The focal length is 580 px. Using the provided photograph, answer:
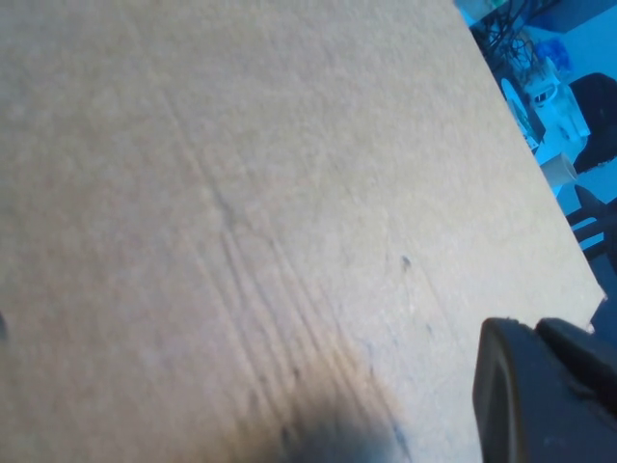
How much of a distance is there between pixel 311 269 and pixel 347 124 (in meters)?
0.06

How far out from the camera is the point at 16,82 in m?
0.11

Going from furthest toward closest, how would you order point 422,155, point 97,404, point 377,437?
point 422,155, point 377,437, point 97,404

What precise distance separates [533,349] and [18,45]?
0.11 meters

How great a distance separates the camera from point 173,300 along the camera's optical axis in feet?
0.38

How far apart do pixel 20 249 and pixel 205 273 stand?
0.04 meters

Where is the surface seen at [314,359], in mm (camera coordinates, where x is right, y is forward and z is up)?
(3, 139, -29)

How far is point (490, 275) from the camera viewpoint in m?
0.23

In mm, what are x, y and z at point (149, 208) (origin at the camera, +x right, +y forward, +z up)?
(-31, 120, 6)

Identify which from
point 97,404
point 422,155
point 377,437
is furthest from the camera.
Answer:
point 422,155

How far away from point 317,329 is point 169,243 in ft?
0.15

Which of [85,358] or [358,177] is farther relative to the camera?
[358,177]

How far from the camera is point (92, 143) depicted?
11.6cm

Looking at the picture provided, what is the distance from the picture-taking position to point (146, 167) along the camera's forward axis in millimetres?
124

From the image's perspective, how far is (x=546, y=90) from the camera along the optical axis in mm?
1509

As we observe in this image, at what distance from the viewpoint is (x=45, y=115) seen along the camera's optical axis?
11.1cm

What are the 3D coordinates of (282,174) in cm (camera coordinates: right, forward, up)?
(-0.5, 15.7, 1.7)

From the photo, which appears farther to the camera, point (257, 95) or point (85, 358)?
point (257, 95)

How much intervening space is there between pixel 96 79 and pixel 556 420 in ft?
0.35

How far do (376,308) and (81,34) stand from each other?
0.10m

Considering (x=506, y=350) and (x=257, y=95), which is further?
(x=257, y=95)

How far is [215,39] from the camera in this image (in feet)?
0.52

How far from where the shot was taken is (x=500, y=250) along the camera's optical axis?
0.24 meters
